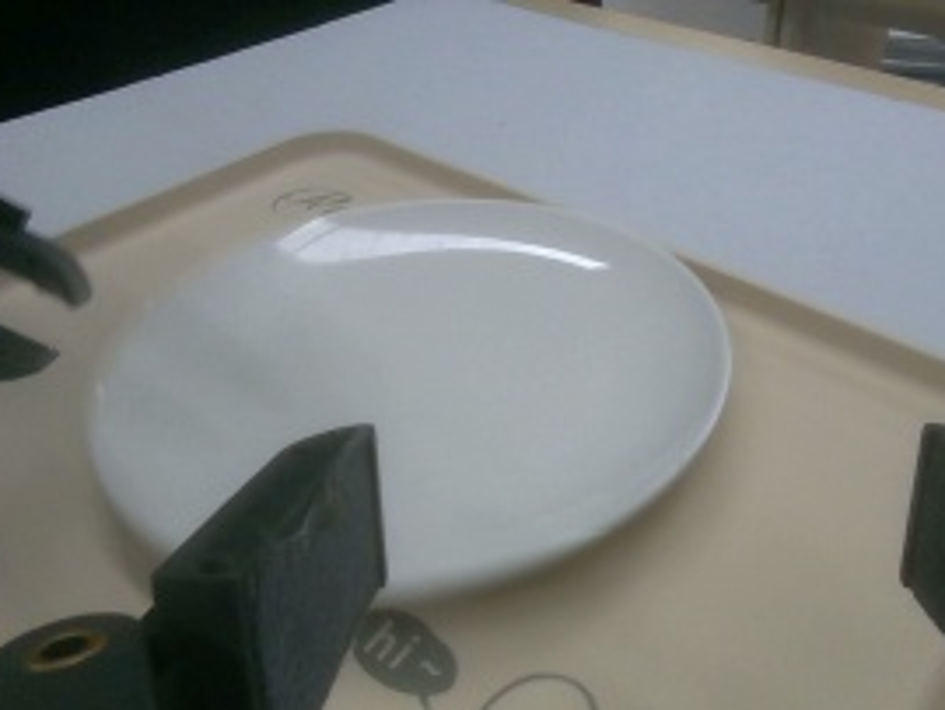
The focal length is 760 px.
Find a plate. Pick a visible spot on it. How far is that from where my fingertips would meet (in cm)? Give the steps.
Where the fingertips would meet: at (636, 463), depth ≈ 11.2 cm
Plate: at (477, 323), depth ≈ 28.5 cm
Ahead = object depth − fingertip depth = 28.5 − 11.2 = 17.3 cm
Right of the fingertips ≈ -4.6 cm
Down from the fingertips ≈ -4.2 cm
Distance = √(ahead² + right² + down²) = √(17.3² + (-4.6)² + (-4.2)²) = 18.4 cm
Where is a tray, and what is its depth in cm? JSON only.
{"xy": [705, 687], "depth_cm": 18.1}
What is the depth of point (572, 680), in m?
0.18
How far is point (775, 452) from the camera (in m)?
0.23
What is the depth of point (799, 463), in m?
0.23
